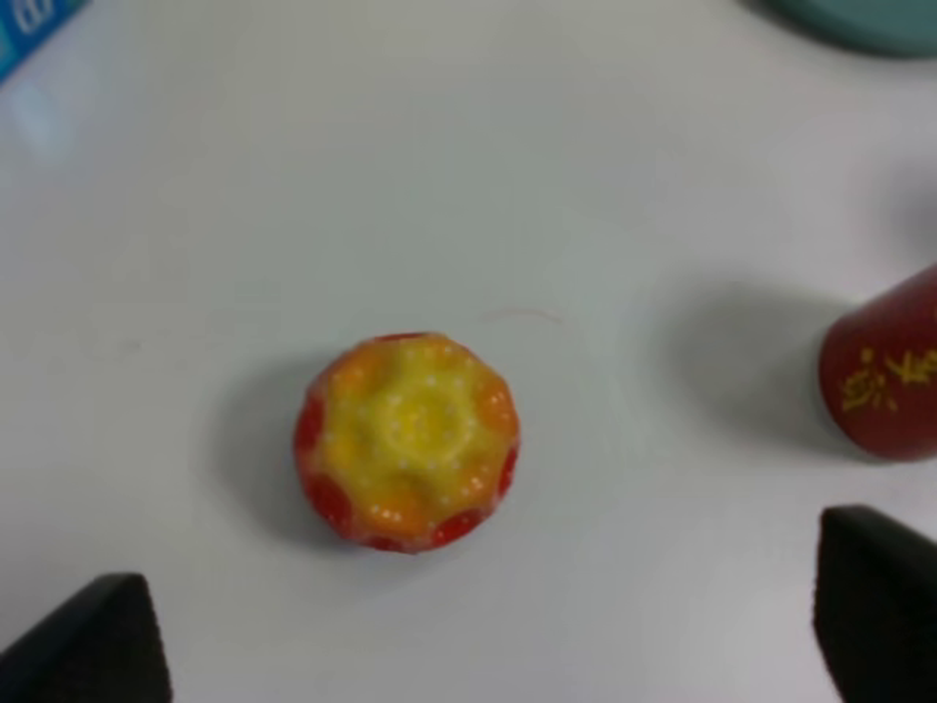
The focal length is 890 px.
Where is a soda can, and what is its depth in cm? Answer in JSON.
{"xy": [883, 366], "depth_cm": 30.3}
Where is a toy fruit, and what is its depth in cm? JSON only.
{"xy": [407, 438], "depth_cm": 24.0}
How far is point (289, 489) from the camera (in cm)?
29.1
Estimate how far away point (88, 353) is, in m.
0.292
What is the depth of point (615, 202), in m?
0.351
